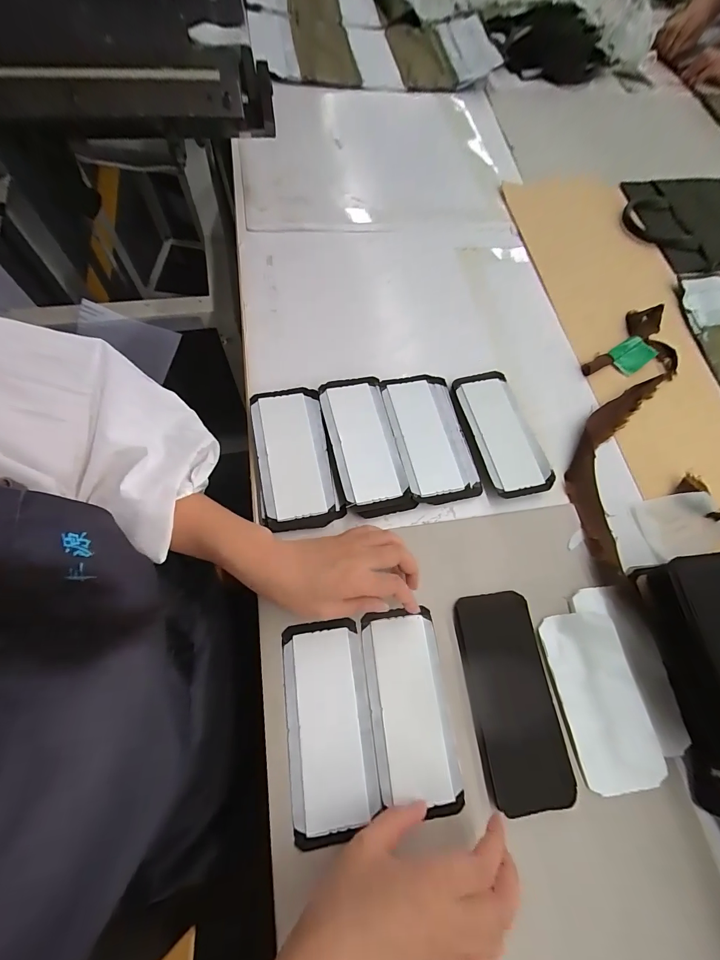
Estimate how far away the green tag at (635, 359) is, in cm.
52.2
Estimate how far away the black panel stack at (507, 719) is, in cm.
34.9
